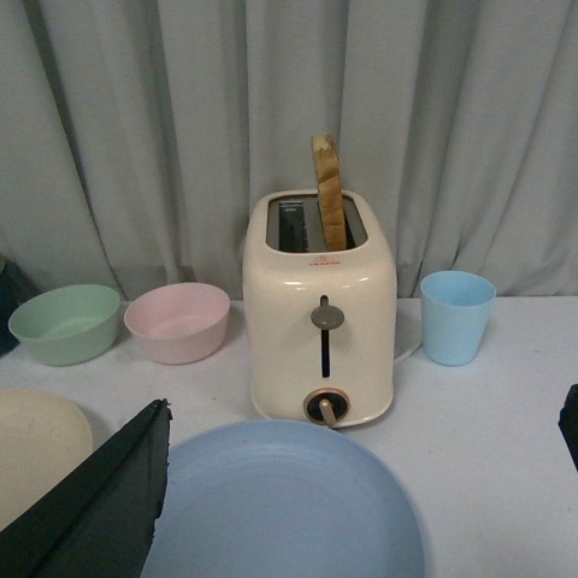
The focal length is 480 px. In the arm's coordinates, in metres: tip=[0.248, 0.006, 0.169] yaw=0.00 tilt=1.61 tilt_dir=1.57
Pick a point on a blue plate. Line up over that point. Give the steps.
Blue plate: pixel (278, 499)
Going straight down, the gripper lands: below the picture
Error right in the picture: about -0.039 m
Error up in the picture: about 0.176 m
Picture right, in the arm's axes = (cos(yaw), sin(yaw)) = (cos(0.00), sin(0.00)) = (1.000, 0.000)
Picture up, in the arm's axes = (-sin(yaw), cos(yaw)) = (0.000, 1.000)
Move = error right * picture right + error up * picture up = -0.039 * (1.000, 0.000) + 0.176 * (0.000, 1.000) = (-0.039, 0.176) m
Target = tip + move = (0.248, 0.006) + (-0.039, 0.176) = (0.209, 0.182) m
Distance to move = sqrt((-0.039)^2 + 0.176^2) = 0.180 m
Lined up before moving (within 0.02 m)? 0.180 >= 0.02, so no
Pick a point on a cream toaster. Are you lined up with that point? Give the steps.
Cream toaster: pixel (319, 304)
Going straight down, the gripper lands: below the picture
Error right in the picture: about -0.004 m
Error up in the picture: about 0.241 m
Picture right, in the arm's axes = (cos(yaw), sin(yaw)) = (cos(0.00), sin(0.00)) = (1.000, 0.000)
Picture up, in the arm's axes = (-sin(yaw), cos(yaw)) = (0.000, 1.000)
Move = error right * picture right + error up * picture up = -0.004 * (1.000, 0.000) + 0.241 * (0.000, 1.000) = (-0.004, 0.241) m
Target = tip + move = (0.248, 0.006) + (-0.004, 0.241) = (0.244, 0.247) m
Distance to move = sqrt((-0.004)^2 + 0.241^2) = 0.241 m
Lined up (within 0.02 m)? 0.241 >= 0.02, so no
